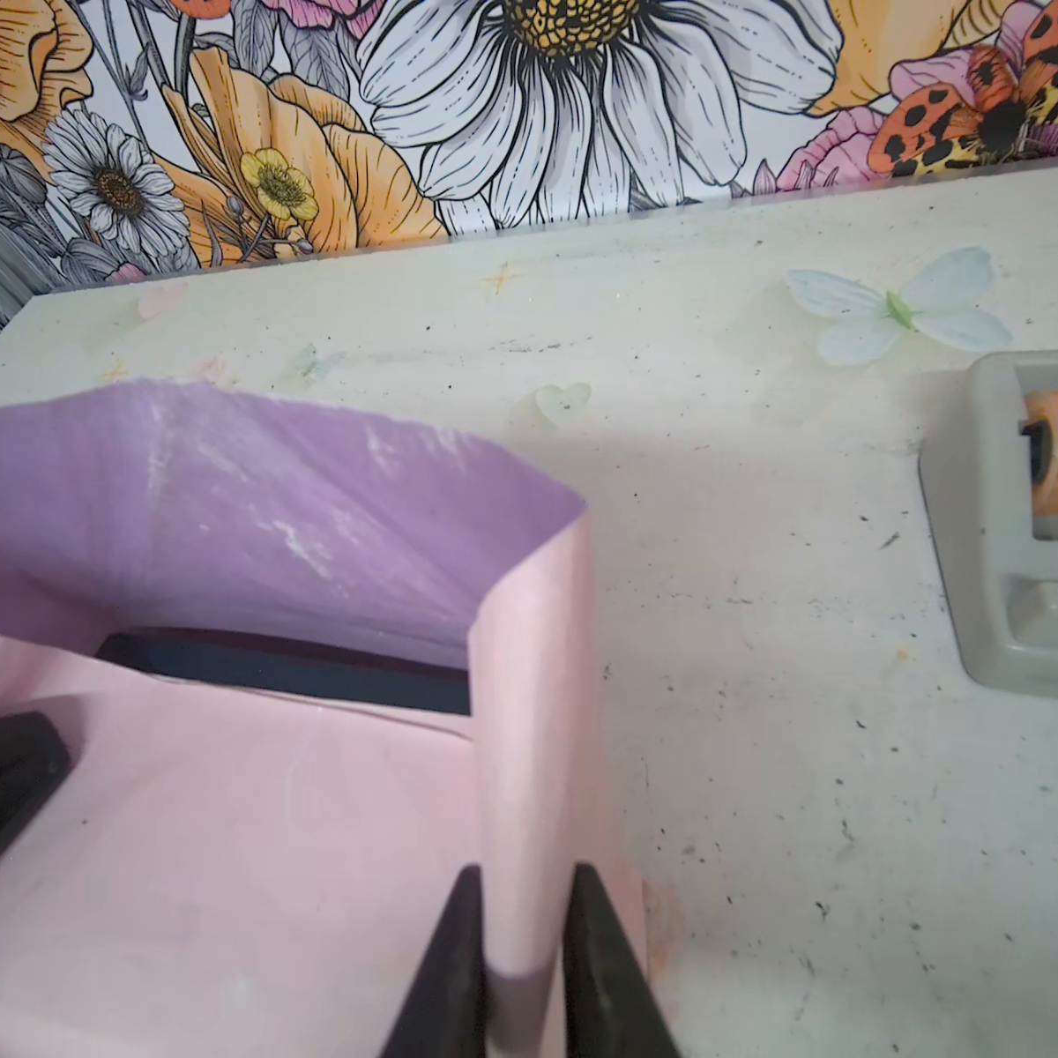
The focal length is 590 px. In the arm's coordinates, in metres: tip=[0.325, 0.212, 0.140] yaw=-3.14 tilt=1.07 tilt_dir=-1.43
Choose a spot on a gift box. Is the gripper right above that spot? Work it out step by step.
Gift box: pixel (283, 673)
Where the gripper would land: (519, 899)
Gap right in the picture ~ -0.061 m
Gap up in the picture ~ 0.047 m
Picture right, in the arm's axes = (cos(yaw), sin(yaw)) = (cos(-3.14), sin(-3.14)) = (-1.000, -0.002)
Picture up, in the arm's axes = (-sin(yaw), cos(yaw)) = (0.002, -1.000)
Move = gap right * picture right + gap up * picture up = -0.061 * (-1.000, -0.002) + 0.047 * (0.002, -1.000) = (0.061, -0.047) m
New position = tip + move = (0.325, 0.212) + (0.061, -0.047) = (0.386, 0.165) m
Length of the move = sqrt(0.061**2 + (-0.047)**2) = 0.077 m
Lined up (within 0.02 m)? 0.077 >= 0.02, so no
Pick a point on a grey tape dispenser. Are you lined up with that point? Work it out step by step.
Grey tape dispenser: pixel (1052, 567)
Where the gripper would land: (519, 899)
Gap right in the picture ~ 0.162 m
Gap up in the picture ~ 0.100 m
Picture right, in the arm's axes = (cos(yaw), sin(yaw)) = (cos(-3.14), sin(-3.14)) = (-1.000, -0.002)
Picture up, in the arm's axes = (-sin(yaw), cos(yaw)) = (0.002, -1.000)
Move = gap right * picture right + gap up * picture up = 0.162 * (-1.000, -0.002) + 0.100 * (0.002, -1.000) = (-0.162, -0.100) m
New position = tip + move = (0.325, 0.212) + (-0.162, -0.100) = (0.163, 0.112) m
Length of the move = sqrt((-0.162)**2 + (-0.100)**2) = 0.190 m
Lined up (within 0.02 m)? 0.190 >= 0.02, so no
